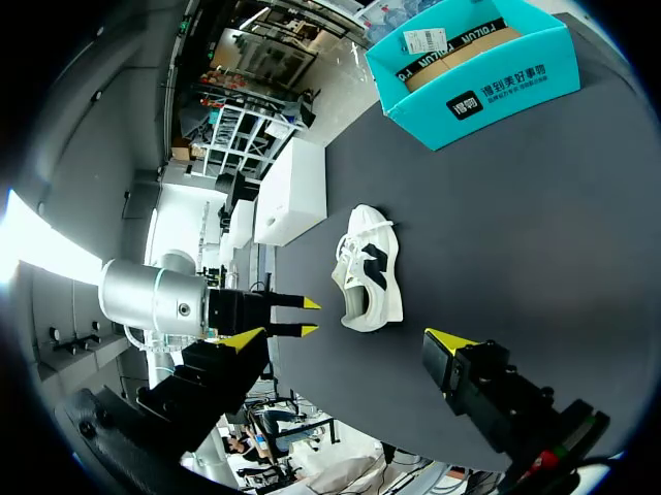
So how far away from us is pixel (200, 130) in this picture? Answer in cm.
I'd estimate 262.9 cm.
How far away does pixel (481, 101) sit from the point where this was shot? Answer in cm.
Somewhere near 24.6 cm.
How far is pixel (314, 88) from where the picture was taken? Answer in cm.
I'd say 308.5 cm.
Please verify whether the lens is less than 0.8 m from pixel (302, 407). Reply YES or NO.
NO.
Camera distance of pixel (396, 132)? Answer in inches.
The depth is 19.4 in.
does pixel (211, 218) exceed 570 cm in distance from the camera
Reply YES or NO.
NO.
